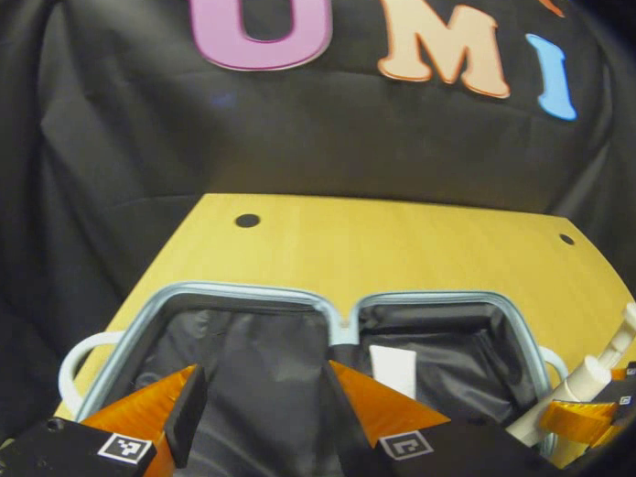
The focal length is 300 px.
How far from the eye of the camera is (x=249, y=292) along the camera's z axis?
34.1cm

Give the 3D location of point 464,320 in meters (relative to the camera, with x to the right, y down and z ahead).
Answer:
(0.200, 0.119, 0.342)

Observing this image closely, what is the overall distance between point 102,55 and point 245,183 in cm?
54.0

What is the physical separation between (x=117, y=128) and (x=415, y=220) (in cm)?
77.2

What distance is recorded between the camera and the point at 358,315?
0.324 metres

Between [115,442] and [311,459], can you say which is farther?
[311,459]

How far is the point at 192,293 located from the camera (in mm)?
337

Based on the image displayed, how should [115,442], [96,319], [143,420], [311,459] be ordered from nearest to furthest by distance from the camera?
[115,442]
[143,420]
[311,459]
[96,319]

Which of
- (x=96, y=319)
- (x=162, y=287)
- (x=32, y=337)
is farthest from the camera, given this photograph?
(x=96, y=319)

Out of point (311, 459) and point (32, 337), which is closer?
point (311, 459)

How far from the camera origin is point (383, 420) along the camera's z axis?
0.085m

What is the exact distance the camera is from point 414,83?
1.762 ft

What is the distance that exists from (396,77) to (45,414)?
1.382 metres

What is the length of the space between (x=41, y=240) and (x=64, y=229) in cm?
8.5

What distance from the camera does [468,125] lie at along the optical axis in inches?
23.78

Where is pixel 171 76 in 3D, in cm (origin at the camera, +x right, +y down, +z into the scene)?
(-30.2, -42.0, 49.9)

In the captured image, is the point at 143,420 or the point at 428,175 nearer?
the point at 143,420

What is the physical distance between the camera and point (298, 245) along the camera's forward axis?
55.2cm

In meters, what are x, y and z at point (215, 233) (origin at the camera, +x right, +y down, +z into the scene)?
(-0.210, -0.012, 0.577)

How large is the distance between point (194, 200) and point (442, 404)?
0.748m

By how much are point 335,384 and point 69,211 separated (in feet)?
2.795

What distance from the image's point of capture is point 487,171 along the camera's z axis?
68.5 cm

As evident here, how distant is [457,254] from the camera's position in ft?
1.821
